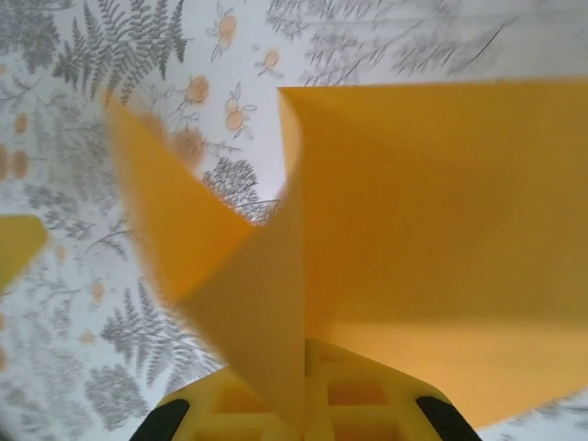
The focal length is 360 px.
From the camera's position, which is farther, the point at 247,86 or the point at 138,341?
the point at 138,341

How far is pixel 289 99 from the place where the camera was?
207mm

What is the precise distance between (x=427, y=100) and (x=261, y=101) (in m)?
0.097

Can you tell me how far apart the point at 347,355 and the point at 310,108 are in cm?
15.2

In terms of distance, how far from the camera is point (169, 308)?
0.255 meters

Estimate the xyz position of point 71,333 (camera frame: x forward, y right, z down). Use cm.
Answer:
(31.1, -19.7, 10.0)

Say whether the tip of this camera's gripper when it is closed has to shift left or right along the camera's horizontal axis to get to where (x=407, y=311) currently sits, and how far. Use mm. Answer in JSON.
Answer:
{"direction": "right", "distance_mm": 53}

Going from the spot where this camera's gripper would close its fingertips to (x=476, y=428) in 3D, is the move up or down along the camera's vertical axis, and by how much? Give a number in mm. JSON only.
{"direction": "down", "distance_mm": 61}

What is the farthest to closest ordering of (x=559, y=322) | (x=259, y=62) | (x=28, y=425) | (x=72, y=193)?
1. (x=28, y=425)
2. (x=72, y=193)
3. (x=259, y=62)
4. (x=559, y=322)

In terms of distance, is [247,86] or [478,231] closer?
[478,231]

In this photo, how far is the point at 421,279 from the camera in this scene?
17.3cm

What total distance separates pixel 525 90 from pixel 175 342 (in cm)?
25.5

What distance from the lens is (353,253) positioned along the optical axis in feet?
0.615

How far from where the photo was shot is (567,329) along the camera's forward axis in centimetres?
14.8

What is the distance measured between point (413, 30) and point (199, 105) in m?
0.139

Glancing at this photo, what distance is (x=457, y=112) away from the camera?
0.167 meters

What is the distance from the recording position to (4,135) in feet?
1.168

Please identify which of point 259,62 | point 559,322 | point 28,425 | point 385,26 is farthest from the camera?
point 28,425

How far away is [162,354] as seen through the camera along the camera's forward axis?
26.0 cm

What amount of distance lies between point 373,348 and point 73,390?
28.1cm

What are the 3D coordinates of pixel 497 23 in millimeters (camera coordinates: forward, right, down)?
(160, 90, -89)

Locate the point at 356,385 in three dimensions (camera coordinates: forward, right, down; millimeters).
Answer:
(71, 12, 33)

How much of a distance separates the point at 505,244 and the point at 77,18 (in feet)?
1.176

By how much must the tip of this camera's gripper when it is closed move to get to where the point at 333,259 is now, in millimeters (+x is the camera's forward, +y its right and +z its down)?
(98, 19, -15)

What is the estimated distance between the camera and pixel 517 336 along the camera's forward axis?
6.10 inches

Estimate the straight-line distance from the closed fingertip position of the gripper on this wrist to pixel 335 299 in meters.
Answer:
0.099

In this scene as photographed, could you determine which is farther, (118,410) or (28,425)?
(28,425)
